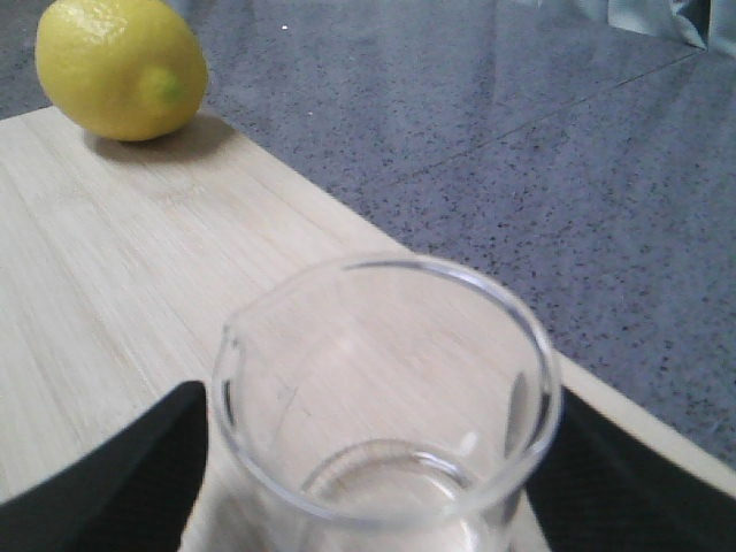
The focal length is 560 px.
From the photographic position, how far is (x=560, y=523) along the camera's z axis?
99 mm

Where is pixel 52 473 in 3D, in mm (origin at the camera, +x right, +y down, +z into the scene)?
(-75, 49, 134)

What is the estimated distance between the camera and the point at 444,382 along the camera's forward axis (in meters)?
0.151

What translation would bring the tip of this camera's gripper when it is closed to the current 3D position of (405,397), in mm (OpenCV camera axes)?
(8, 3, 30)

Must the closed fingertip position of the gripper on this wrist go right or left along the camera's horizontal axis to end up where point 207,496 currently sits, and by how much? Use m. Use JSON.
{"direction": "left", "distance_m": 0.038}

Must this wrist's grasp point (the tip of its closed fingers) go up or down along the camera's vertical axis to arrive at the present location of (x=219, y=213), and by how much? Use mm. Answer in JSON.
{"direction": "up", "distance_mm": 51}

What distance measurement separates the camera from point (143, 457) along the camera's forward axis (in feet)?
0.275

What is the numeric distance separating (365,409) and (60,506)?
3.27 inches

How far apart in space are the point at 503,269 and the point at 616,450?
0.135m

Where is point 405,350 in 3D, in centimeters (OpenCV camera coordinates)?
(0.9, 2.5, 16.1)

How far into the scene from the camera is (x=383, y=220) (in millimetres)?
245

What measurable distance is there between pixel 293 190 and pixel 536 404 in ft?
0.490

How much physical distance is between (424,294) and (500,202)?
0.101 metres

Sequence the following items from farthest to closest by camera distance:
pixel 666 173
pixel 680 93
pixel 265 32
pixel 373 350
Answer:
pixel 265 32
pixel 680 93
pixel 666 173
pixel 373 350

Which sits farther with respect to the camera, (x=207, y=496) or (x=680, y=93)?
(x=680, y=93)

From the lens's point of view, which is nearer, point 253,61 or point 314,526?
point 314,526

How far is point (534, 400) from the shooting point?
0.358 ft

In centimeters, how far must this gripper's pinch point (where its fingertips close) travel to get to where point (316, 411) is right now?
3.2

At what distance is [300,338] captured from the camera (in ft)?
0.530

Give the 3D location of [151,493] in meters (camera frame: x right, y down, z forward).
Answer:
(-0.034, 0.035, 0.087)

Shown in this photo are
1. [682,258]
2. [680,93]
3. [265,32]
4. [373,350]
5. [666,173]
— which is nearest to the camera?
[373,350]

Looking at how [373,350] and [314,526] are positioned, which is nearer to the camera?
[314,526]

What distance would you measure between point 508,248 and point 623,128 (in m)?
0.134

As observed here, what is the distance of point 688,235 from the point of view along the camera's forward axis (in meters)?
0.231

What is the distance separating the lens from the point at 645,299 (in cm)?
20.2

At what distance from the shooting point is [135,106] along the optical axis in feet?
0.760

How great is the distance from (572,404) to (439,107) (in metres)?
0.264
